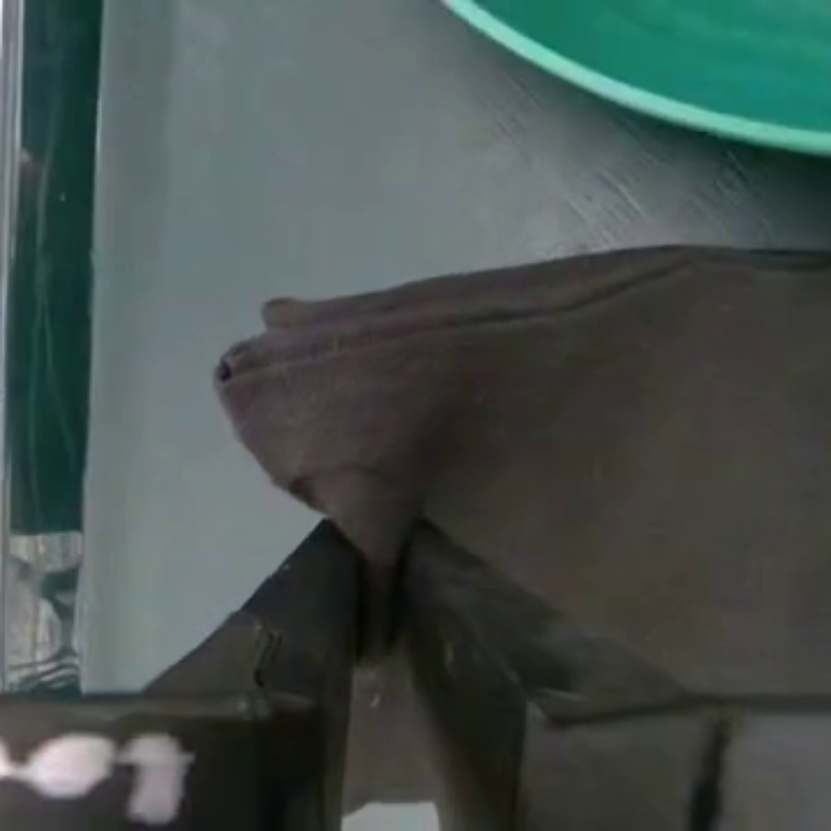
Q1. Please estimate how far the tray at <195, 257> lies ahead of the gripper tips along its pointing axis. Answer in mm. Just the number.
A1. 113

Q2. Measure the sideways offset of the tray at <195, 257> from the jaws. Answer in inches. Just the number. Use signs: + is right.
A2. -1.7

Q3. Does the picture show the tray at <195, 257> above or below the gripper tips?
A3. above

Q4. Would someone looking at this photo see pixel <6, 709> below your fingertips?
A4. yes

